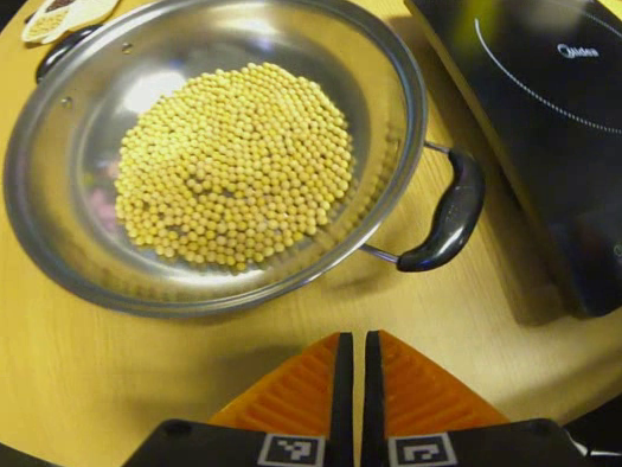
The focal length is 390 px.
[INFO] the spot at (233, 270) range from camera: 23.1 centimetres
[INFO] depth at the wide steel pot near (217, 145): 26.6 centimetres
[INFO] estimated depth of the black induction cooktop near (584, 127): 21.1 centimetres
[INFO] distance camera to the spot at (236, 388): 20.9 centimetres
